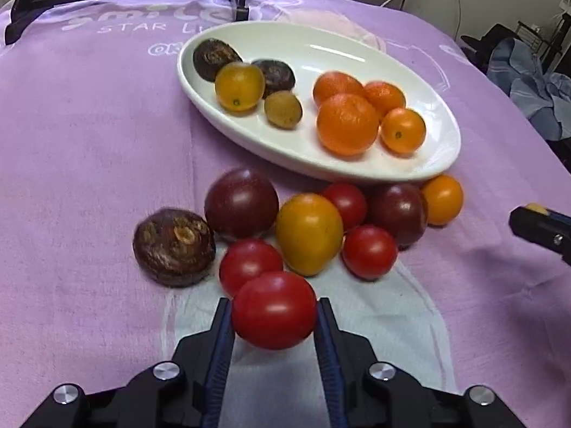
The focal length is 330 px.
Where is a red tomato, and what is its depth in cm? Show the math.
Pixel: (274, 310)
Edge pixels: (232, 310), (316, 310)
Apparent span = 316 − 232 = 84 px
Real span ≈ 3.0 cm
Distance from the camera = focal length × real span ÷ apparent span = 330 × 3.0 ÷ 84 = 11.8 cm
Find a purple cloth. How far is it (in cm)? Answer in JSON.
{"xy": [6, 174], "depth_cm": 18.1}
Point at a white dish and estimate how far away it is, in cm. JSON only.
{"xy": [435, 152], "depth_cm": 25.4}
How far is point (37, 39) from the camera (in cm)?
30.4
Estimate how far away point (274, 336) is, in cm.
11.1
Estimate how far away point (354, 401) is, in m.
0.070
